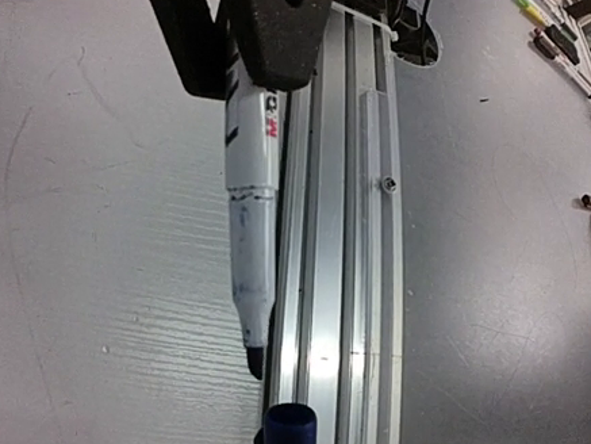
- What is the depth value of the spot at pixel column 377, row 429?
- ~26.6 cm
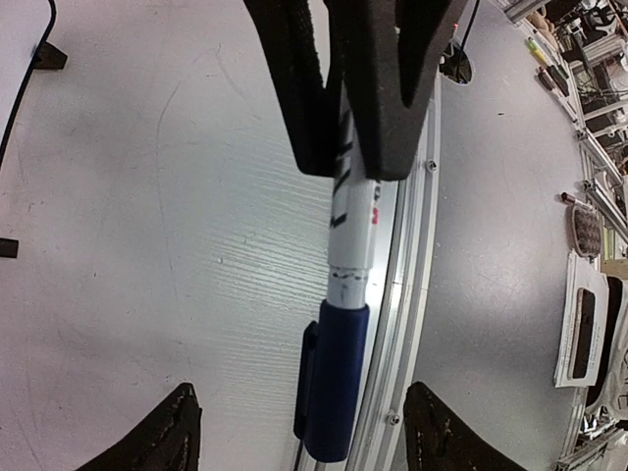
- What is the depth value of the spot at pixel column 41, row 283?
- ~18.6 cm
